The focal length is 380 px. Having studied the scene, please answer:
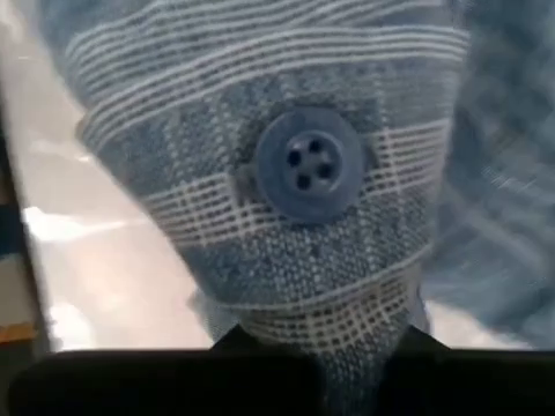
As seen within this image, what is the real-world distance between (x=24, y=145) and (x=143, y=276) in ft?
0.470

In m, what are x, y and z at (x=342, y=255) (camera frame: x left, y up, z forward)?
(-0.012, -0.008, 0.067)

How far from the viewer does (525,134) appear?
211mm

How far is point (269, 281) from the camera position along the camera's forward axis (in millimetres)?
67

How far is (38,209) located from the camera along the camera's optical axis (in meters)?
0.296

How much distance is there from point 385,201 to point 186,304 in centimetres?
23.7

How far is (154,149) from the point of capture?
0.228ft

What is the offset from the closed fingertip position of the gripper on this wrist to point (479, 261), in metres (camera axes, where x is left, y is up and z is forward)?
(-0.116, -0.014, 0.124)

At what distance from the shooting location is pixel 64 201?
29.0 cm

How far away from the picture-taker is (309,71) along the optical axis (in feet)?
0.216

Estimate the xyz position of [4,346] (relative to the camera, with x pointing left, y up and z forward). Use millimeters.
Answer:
(1086, -549, 1450)

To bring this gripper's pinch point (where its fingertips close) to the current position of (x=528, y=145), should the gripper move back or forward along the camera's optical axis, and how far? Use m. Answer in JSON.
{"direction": "forward", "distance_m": 0.102}

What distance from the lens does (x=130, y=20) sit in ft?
0.225

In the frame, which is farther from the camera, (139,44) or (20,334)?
(20,334)

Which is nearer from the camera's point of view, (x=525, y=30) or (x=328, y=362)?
(x=328, y=362)

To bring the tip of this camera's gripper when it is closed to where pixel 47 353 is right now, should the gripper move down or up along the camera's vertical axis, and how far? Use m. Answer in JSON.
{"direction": "down", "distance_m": 0.103}

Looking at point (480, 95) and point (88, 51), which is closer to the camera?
point (88, 51)

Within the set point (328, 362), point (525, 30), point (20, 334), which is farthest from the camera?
point (20, 334)

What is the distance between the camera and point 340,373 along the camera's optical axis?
0.208 feet

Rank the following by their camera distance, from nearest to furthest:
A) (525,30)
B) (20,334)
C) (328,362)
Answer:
(328,362) < (525,30) < (20,334)

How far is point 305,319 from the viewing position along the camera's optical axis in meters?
0.066

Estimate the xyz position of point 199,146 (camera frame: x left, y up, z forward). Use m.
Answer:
(0.014, 0.011, 0.067)

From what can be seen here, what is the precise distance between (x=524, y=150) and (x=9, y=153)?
365 mm

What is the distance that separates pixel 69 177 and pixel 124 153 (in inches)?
9.98

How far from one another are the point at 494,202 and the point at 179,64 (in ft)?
0.708

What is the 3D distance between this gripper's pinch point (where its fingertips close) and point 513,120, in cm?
17.4

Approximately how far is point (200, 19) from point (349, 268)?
5.2cm
